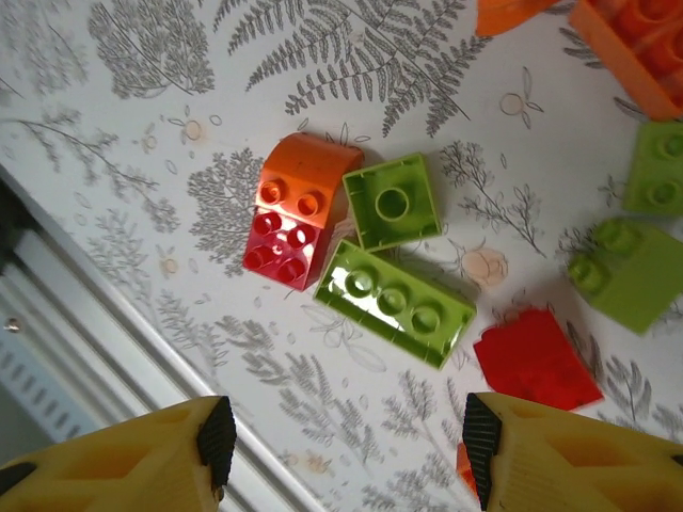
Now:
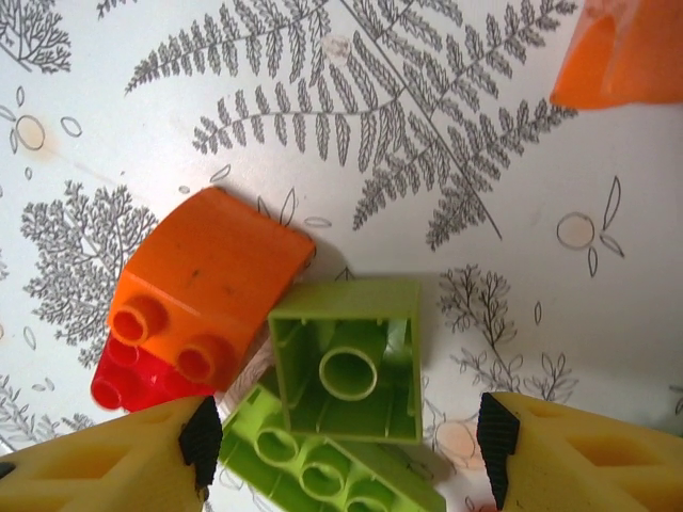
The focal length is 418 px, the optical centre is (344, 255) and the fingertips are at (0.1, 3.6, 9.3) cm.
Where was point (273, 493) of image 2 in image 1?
[361, 320]
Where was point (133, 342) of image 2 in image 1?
[272, 204]
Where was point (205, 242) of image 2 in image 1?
[301, 151]
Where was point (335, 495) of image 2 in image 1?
[402, 312]
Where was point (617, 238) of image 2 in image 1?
[536, 102]
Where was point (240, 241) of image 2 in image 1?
[320, 149]
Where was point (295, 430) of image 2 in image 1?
[367, 249]
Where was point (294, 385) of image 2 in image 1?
[362, 221]
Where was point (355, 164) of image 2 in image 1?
[378, 99]
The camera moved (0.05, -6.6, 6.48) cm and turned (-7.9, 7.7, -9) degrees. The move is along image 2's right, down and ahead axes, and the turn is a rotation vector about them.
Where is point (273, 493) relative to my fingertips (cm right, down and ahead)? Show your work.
In image 1: (361, 320)
Lens distortion: small
Without the rotation = (361, 320) rotated by (7.9, -7.7, 9) degrees = (299, 260)
Disparity in y = 260 - 493 = -233 px
Pixels from centre = 260 - 255 = 5 px
Depth = (focal length * move down - pixels from centre * move ahead) / disparity = (418 * (-6.6) - 5 * 6.48) / (-233) = (-2758.8 - 32.4) / (-233) = -2791.2 / (-233) = 12.0 cm
Right of the camera = (x - centre x) * depth / focal length = (273 - 344) * 12.0 / 418 = -2.0 cm
Down from the camera = (y - centre y) * depth / focal length = (493 - 255) * 12.0 / 418 = 6.8 cm
Offset = (right, down, depth) - fingertips = (-2.0, 6.8, 12.0) - (0.1, 3.6, 9.3) = (-2.1, 3.2, 2.7) cm
Between the fingers? no
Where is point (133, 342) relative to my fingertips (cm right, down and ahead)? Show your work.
In image 1: (272, 204)
Lens distortion: small
Without the rotation = (272, 204) rotated by (7.9, -7.7, 9) degrees = (224, 126)
Disparity in y = 126 - 342 = -216 px
Pixels from centre = 126 - 255 = -129 px
Depth = (focal length * move down - pixels from centre * move ahead) / disparity = (418 * (-6.6) - (-129) * 6.48) / (-216) = (-2758.8 - (-835.92)) / (-216) = -1922.88 / (-216) = 8.9 cm
Right of the camera = (x - centre x) * depth / focal length = (133 - 344) * 8.9 / 418 = -4.5 cm
Down from the camera = (y - centre y) * depth / focal length = (342 - 255) * 8.9 / 418 = 1.9 cm
Offset = (right, down, depth) - fingertips = (-4.5, 1.9, 8.9) - (0.1, 3.6, 9.3) = (-4.6, -1.7, -0.4) cm
Between the fingers? maybe
